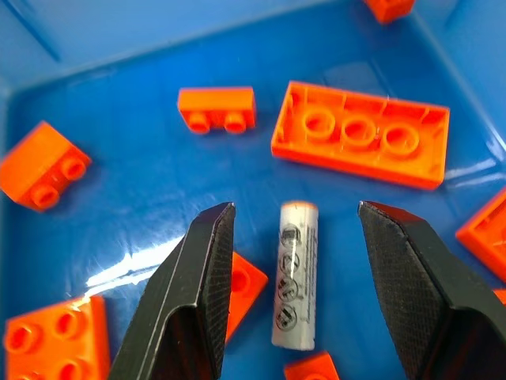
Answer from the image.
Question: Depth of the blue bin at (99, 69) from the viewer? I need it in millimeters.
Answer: 164 millimeters

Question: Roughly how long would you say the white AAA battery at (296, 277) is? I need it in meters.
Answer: 0.051 meters

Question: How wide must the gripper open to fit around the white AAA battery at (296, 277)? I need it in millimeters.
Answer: 14 millimeters

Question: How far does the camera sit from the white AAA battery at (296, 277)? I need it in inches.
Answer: 4.3 inches

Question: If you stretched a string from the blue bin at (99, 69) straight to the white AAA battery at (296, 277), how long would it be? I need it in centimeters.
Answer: 14.6 centimeters

